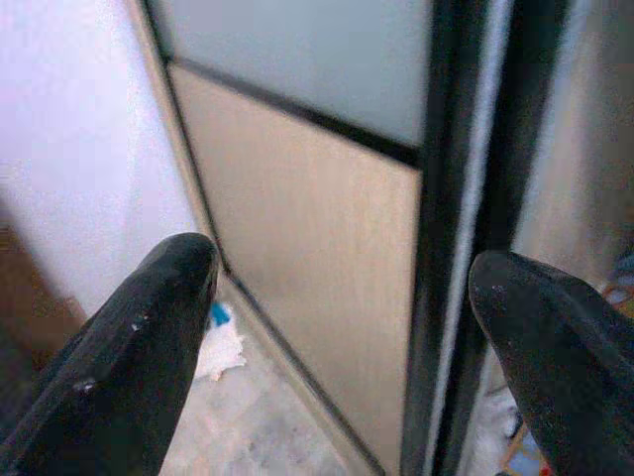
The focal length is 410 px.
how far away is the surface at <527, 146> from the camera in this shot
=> The camera is 257 mm from the surface at <527, 146>.
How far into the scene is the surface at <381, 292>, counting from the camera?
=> That's 440 mm.
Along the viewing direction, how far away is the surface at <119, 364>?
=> Roughly 59 mm from the viewpoint.
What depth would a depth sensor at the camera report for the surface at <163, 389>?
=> 71 mm, roughly.
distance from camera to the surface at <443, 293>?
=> The camera is 349 mm from the surface at <443, 293>.
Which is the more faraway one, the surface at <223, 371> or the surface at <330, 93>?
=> It's the surface at <223, 371>.
